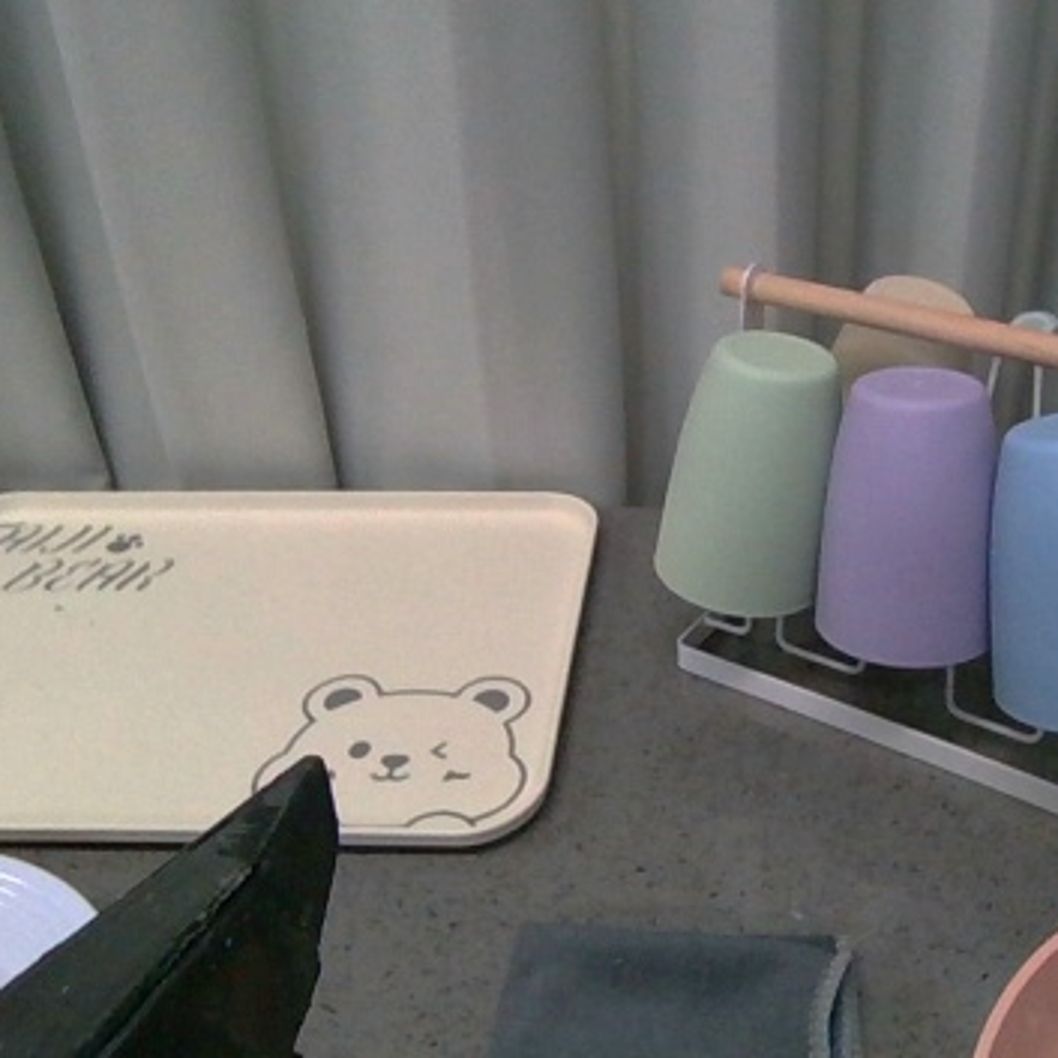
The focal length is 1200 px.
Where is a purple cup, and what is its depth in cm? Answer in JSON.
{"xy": [912, 478], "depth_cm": 45.4}
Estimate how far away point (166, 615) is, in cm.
62.0
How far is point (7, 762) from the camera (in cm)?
52.6
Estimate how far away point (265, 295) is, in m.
0.657
